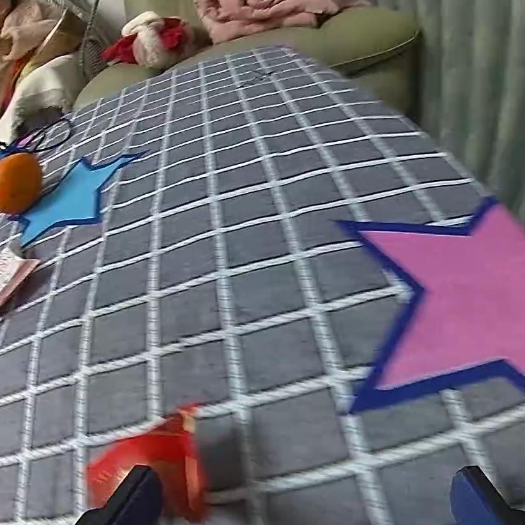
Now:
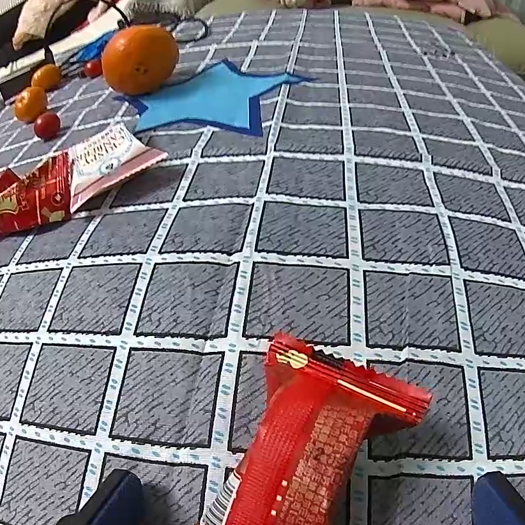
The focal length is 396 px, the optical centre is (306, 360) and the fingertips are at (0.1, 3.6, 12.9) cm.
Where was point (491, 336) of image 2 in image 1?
[250, 309]
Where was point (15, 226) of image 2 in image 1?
out of view
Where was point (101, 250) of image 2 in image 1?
[11, 339]
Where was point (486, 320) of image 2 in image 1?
[247, 299]
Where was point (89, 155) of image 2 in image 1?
out of view
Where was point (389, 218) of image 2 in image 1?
[180, 252]
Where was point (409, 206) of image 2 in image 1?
[194, 237]
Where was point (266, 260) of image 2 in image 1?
[99, 314]
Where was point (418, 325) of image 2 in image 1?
[193, 321]
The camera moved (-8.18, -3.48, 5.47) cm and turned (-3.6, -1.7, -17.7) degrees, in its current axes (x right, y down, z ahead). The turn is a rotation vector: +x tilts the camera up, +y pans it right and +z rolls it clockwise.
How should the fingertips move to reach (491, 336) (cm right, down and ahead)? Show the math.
Same point in image 1: (250, 309)
Lens distortion: too large to triangulate
Depth by eye ≈ 13.8 cm
Right of the camera ≈ 7.0 cm
Down from the camera ≈ -0.9 cm
Offset = (right, down, depth) - fingertips = (7.0, -0.9, 13.8) - (0.1, 3.6, 12.9) = (6.9, -4.5, 0.9) cm
Between the fingers? no
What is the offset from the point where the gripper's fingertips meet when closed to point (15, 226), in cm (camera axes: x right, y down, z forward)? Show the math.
Same point in image 1: out of view, so can't triangulate
Depth by eye ≈ 16.1 cm
Right of the camera ≈ -15.6 cm
Down from the camera ≈ -7.2 cm
Offset = (right, down, depth) - fingertips = (-15.6, -7.2, 16.1) - (0.1, 3.6, 12.9) = (-15.7, -10.8, 3.2) cm
Between the fingers? no
